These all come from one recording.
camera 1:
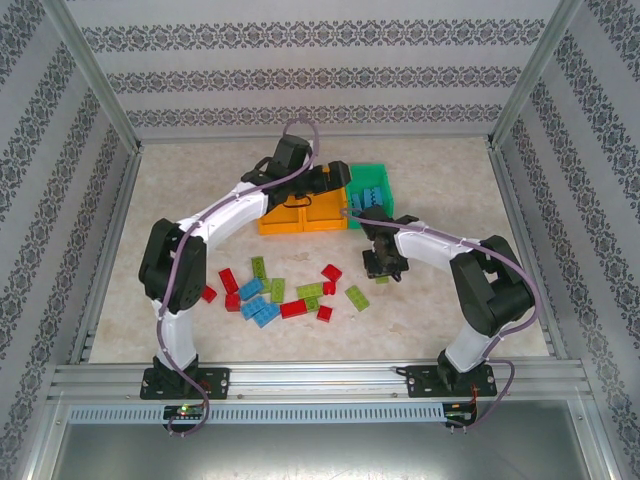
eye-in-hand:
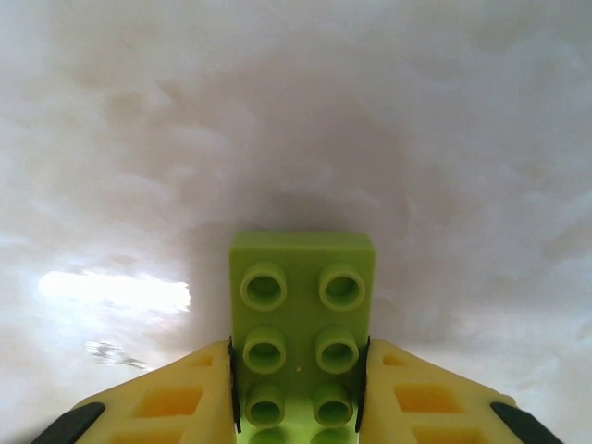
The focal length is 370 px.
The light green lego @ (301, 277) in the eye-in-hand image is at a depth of 0.078m.
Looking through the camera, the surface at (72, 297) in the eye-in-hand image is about 0.095m away.
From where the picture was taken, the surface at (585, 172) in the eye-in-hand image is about 0.089m away.
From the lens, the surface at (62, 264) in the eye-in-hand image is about 0.092m away.
